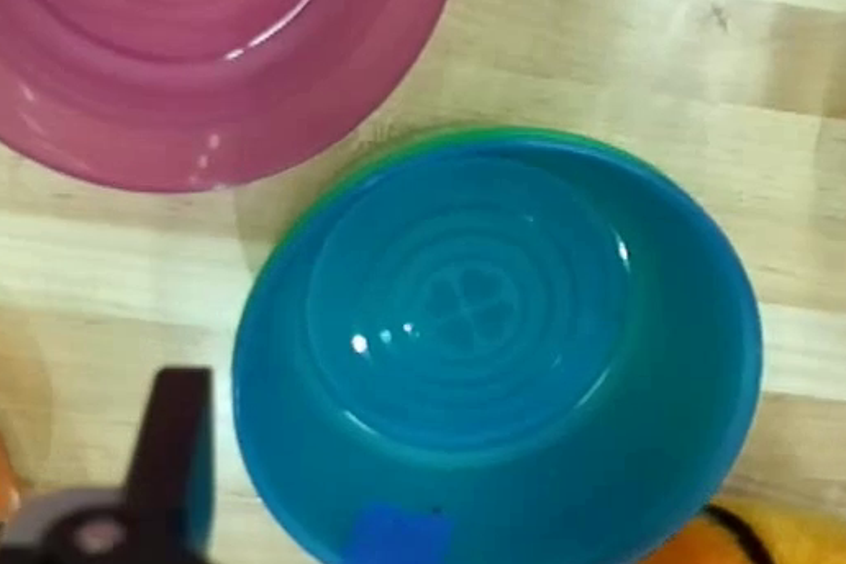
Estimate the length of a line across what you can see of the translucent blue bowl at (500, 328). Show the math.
Physical size ~ 12.3 cm
Edges: (235, 368), (759, 368)
Size in pixels = 759 - 235 = 524 px
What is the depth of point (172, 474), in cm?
12.7
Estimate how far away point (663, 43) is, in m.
0.30
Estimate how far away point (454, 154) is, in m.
0.29
